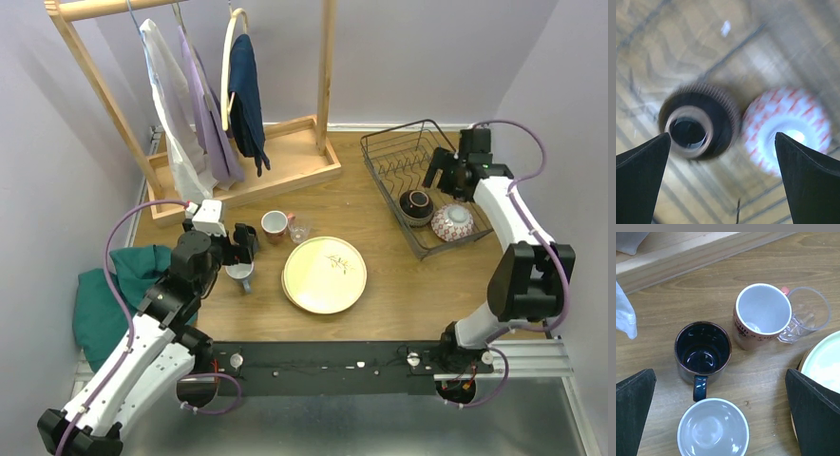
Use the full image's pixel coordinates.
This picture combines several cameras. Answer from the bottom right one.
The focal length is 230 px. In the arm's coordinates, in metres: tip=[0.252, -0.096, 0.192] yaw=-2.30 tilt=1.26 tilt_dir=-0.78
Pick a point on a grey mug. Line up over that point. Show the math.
Grey mug: pixel (713, 435)
Going straight down, the gripper lands at: (709, 398)
Gap right in the image ≈ 0.012 m
Gap up in the image ≈ -0.034 m
Image right, in the arm's axes = (cos(yaw), sin(yaw)) = (cos(-2.30), sin(-2.30)) = (-0.666, -0.746)
Image up, in the arm's axes = (-sin(yaw), cos(yaw)) = (0.746, -0.666)
Move = gap right × image right + gap up × image up = 0.012 × (-0.666, -0.746) + (-0.034) × (0.746, -0.666) = (-0.033, 0.014) m
New position = tip + move = (0.252, -0.096) + (-0.033, 0.014) = (0.219, -0.082) m
Distance to move = √((-0.033)² + 0.014²) = 0.036 m
Already lined up (within 0.02 m)? 0.036 ≥ 0.02, so no
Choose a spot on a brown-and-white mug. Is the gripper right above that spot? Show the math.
Brown-and-white mug: pixel (762, 314)
Going straight down, the gripper lands at: (709, 398)
Gap right in the image ≈ 0.074 m
Gap up in the image ≈ 0.126 m
Image right, in the arm's axes = (cos(yaw), sin(yaw)) = (cos(-2.30), sin(-2.30)) = (-0.666, -0.746)
Image up, in the arm's axes = (-sin(yaw), cos(yaw)) = (0.746, -0.666)
Move = gap right × image right + gap up × image up = 0.074 × (-0.666, -0.746) + 0.126 × (0.746, -0.666) = (0.045, -0.139) m
New position = tip + move = (0.252, -0.096) + (0.045, -0.139) = (0.297, -0.235) m
Distance to move = √(0.045² + (-0.139)²) = 0.146 m
Lined up (within 0.02 m)? 0.146 ≥ 0.02, so no
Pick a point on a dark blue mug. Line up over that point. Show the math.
Dark blue mug: pixel (703, 350)
Going straight down, the gripper lands at: (709, 398)
Gap right in the image ≈ -0.006 m
Gap up in the image ≈ 0.076 m
Image right, in the arm's axes = (cos(yaw), sin(yaw)) = (cos(-2.30), sin(-2.30)) = (-0.666, -0.746)
Image up, in the arm's axes = (-sin(yaw), cos(yaw)) = (0.746, -0.666)
Move = gap right × image right + gap up × image up = -0.006 × (-0.666, -0.746) + 0.076 × (0.746, -0.666) = (0.061, -0.046) m
New position = tip + move = (0.252, -0.096) + (0.061, -0.046) = (0.313, -0.142) m
Distance to move = √(0.061² + (-0.046)²) = 0.076 m
Already lined up (within 0.02 m)? 0.076 ≥ 0.02, so no
